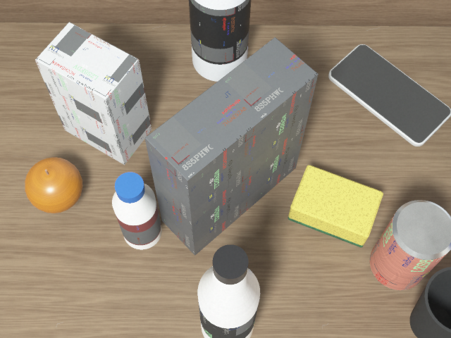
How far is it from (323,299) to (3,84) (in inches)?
20.00

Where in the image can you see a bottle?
(137,211)

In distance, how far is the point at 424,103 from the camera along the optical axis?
88.8 cm

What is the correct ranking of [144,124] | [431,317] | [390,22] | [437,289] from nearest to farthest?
[431,317] < [437,289] < [144,124] < [390,22]

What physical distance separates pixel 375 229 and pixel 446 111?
19.6cm

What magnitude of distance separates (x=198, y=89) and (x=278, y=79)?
10.36 inches

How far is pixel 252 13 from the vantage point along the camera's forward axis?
6.353ft

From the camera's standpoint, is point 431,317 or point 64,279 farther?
point 64,279

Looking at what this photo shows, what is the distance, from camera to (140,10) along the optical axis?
6.352 feet

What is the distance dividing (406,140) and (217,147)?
347 millimetres

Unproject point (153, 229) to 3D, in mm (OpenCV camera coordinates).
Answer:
(-83, 69, 765)

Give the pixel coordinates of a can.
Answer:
(411, 244)

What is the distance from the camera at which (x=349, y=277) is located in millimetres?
792

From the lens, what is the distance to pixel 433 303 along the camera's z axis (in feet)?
2.536

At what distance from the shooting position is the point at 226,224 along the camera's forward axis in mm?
804

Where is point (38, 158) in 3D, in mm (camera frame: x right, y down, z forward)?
(-239, -13, 856)

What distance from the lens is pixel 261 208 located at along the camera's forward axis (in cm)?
82.9

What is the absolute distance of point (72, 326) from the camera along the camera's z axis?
76.4cm

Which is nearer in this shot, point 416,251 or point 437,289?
point 416,251
